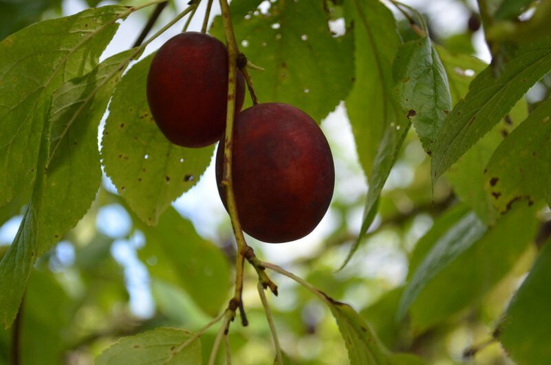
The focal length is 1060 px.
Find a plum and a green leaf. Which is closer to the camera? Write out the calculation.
Plum: pixel (278, 171), depth ≈ 28.5 cm
Green leaf: pixel (145, 151), depth ≈ 34.9 cm
Compare the depths: 28.5 < 34.9
Closer: plum
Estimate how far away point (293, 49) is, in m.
0.370
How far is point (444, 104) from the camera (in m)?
0.299
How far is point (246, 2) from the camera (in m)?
0.362
